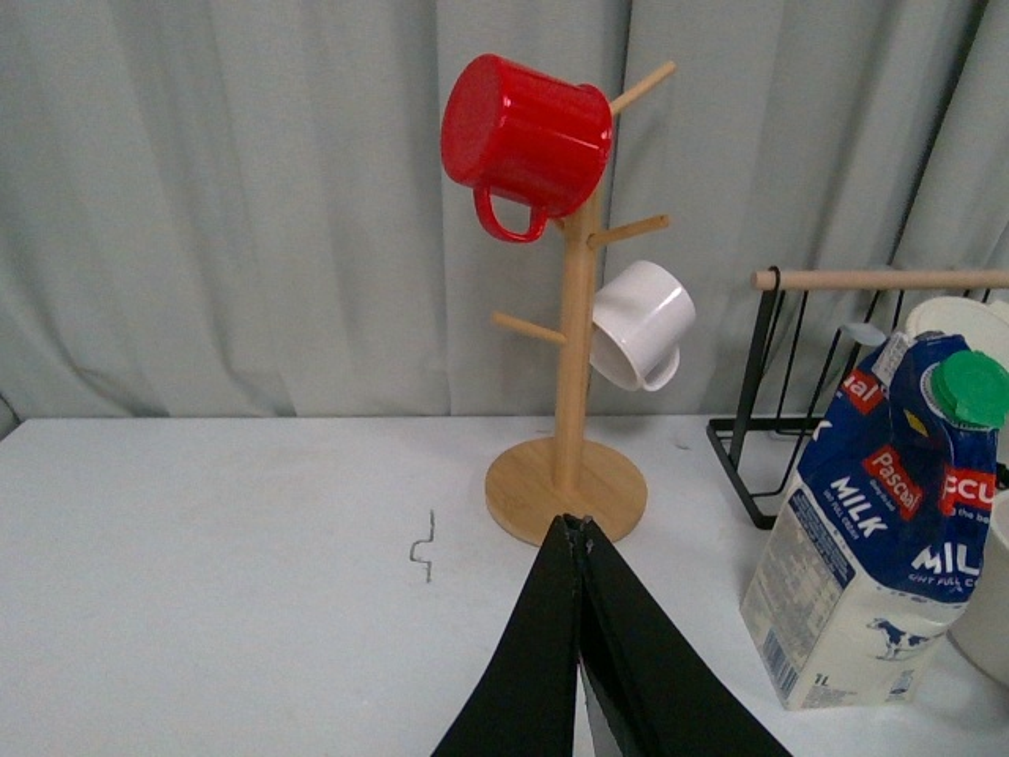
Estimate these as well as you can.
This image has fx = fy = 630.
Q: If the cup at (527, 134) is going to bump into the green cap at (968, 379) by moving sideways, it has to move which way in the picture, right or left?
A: right
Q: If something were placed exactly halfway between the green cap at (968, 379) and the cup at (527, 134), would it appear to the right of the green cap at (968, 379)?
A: no
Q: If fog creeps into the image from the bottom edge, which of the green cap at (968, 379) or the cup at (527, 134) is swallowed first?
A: the green cap
